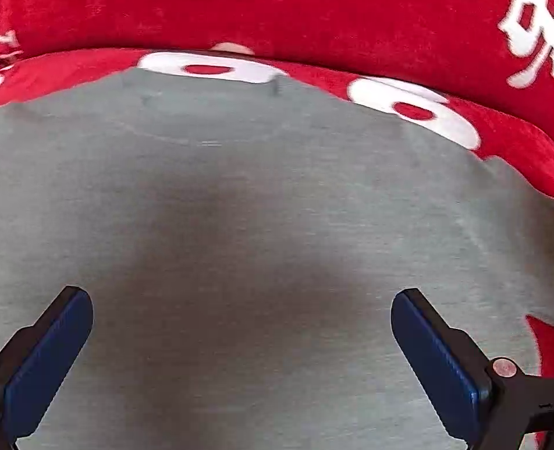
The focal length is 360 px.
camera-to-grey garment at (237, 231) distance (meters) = 0.206
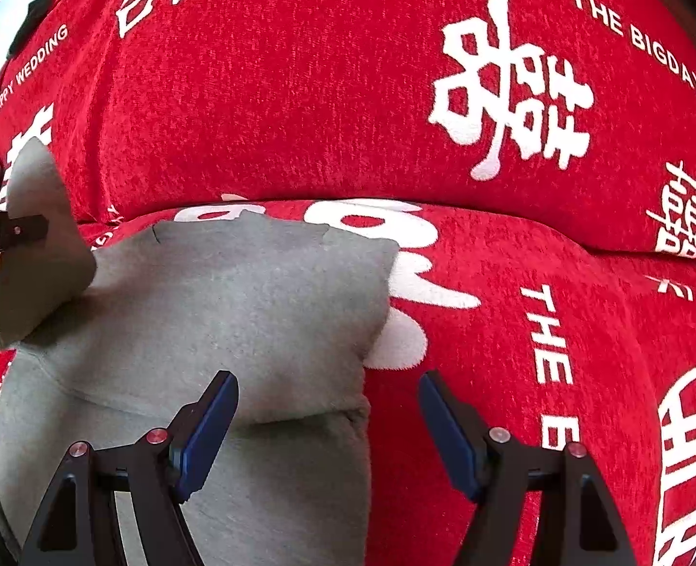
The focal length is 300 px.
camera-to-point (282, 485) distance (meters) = 0.124
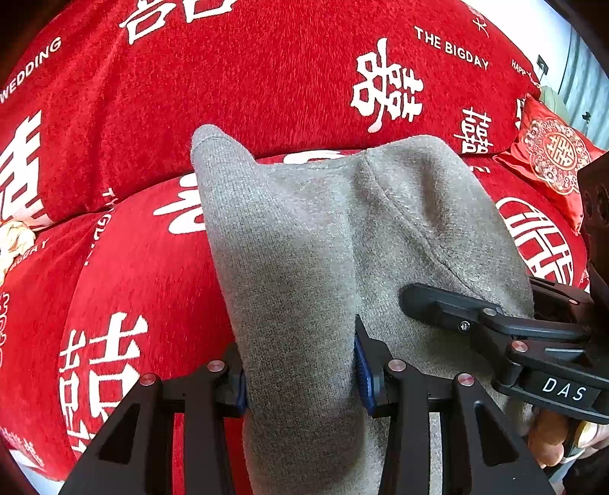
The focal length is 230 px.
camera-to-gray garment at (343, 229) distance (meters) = 0.133
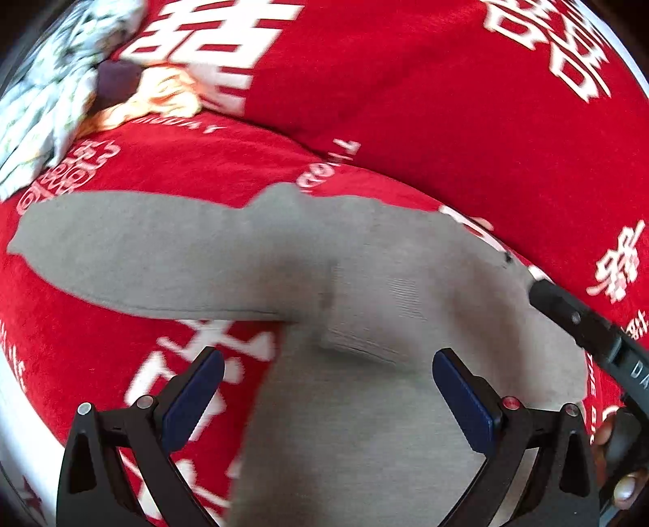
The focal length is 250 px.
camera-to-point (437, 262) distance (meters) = 0.249
